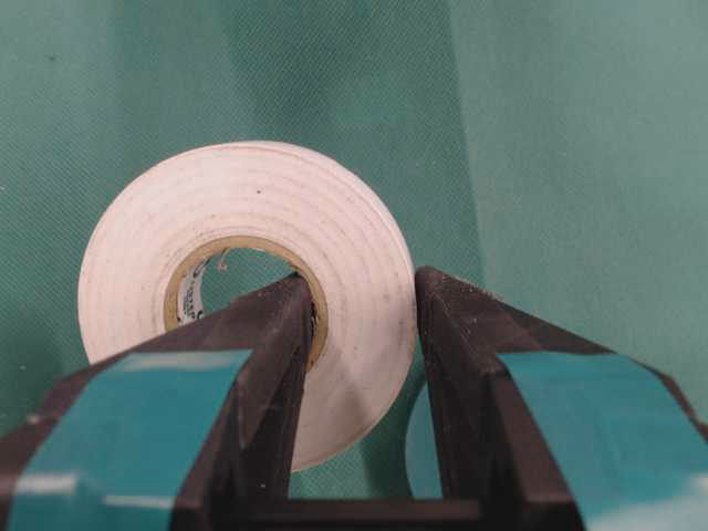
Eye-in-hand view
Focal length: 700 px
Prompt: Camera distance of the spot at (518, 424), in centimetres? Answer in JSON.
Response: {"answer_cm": 8.3}

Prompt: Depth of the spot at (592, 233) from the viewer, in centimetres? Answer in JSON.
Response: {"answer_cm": 23.4}

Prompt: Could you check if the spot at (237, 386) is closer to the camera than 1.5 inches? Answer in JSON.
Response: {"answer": false}

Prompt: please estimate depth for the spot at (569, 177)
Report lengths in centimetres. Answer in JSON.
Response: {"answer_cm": 23.7}

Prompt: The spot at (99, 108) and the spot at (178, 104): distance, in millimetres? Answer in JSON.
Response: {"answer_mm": 27}

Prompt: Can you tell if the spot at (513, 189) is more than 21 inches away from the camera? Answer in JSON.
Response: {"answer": false}

